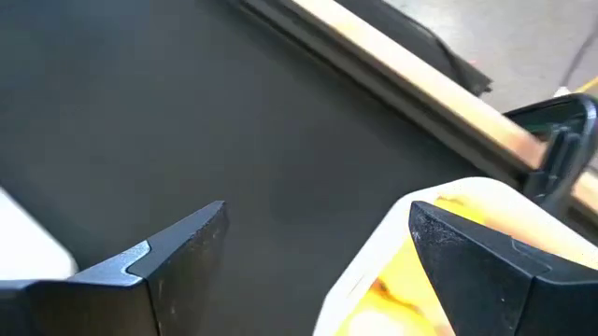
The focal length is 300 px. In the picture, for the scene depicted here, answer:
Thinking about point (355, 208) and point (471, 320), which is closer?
point (471, 320)

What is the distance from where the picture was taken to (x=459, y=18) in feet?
3.287

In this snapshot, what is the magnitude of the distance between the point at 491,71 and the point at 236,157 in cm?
105.5

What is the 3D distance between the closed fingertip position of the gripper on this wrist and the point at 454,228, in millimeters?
42

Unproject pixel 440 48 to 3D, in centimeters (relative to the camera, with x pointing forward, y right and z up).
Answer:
(55.3, 26.0, 22.1)

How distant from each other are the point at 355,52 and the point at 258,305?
0.644ft

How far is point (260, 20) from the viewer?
23.2cm

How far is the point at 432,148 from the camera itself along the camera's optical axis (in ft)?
0.706

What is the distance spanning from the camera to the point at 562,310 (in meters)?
0.053

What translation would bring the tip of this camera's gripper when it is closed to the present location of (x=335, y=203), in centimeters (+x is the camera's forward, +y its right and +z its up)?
(11.4, 1.7, -0.7)

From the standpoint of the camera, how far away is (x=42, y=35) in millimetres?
256

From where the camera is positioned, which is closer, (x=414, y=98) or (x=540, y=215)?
(x=540, y=215)

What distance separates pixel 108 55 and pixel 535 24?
1233 mm

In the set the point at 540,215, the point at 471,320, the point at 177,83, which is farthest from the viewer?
the point at 177,83

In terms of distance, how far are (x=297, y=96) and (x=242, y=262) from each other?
13.2 cm

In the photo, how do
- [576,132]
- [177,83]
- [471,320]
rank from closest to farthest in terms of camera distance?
[471,320], [576,132], [177,83]

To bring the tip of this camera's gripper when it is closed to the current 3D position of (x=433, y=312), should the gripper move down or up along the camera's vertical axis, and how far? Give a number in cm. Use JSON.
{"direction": "down", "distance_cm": 5.9}

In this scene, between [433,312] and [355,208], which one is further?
[355,208]

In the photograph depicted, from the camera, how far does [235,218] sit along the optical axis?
0.231m

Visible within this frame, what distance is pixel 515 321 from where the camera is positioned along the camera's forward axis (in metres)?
0.063

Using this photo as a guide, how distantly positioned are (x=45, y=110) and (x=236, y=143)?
16.9cm

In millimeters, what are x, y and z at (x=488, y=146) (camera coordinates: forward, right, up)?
(198, 124, 15)

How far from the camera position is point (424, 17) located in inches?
39.91

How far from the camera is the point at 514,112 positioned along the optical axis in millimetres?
240

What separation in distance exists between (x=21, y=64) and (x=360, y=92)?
0.285m

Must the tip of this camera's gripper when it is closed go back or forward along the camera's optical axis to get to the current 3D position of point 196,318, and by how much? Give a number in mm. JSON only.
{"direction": "back", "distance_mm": 27}

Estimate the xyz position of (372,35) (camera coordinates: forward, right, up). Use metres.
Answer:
(0.216, 0.053, 0.096)
